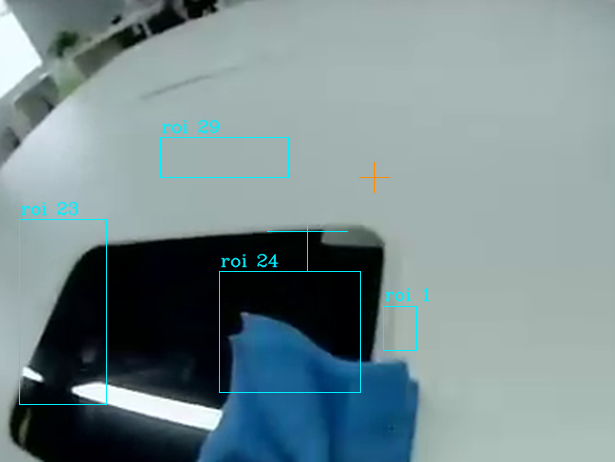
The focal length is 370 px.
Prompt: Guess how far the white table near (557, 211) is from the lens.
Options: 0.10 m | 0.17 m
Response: 0.17 m

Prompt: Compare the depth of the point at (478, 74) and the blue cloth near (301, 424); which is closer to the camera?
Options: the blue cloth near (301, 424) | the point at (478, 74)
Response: the blue cloth near (301, 424)

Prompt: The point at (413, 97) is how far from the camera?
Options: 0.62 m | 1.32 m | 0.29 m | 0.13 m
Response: 0.29 m

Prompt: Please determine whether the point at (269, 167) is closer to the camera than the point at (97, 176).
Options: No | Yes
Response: Yes

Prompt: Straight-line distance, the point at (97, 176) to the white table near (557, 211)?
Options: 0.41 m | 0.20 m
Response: 0.41 m

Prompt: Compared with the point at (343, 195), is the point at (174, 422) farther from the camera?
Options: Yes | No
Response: No

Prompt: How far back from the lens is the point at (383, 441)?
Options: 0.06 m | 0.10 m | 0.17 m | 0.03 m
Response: 0.10 m

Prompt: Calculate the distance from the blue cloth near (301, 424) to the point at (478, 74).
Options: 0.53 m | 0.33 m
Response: 0.33 m

